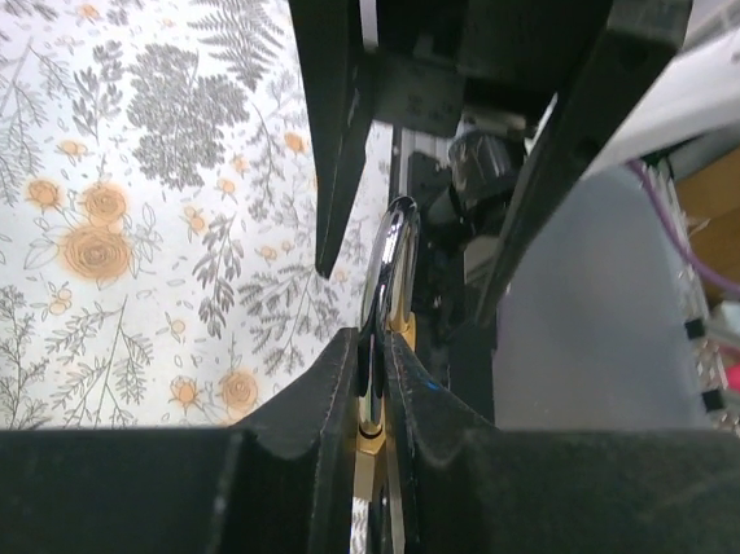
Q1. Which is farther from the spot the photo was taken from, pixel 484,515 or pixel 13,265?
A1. pixel 13,265

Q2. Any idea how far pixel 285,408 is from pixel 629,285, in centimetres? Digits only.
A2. 72.5

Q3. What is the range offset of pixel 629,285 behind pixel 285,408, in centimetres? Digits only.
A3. 61.8

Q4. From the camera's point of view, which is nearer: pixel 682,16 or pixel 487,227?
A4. pixel 682,16

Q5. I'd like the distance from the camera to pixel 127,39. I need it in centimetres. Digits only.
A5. 44.8

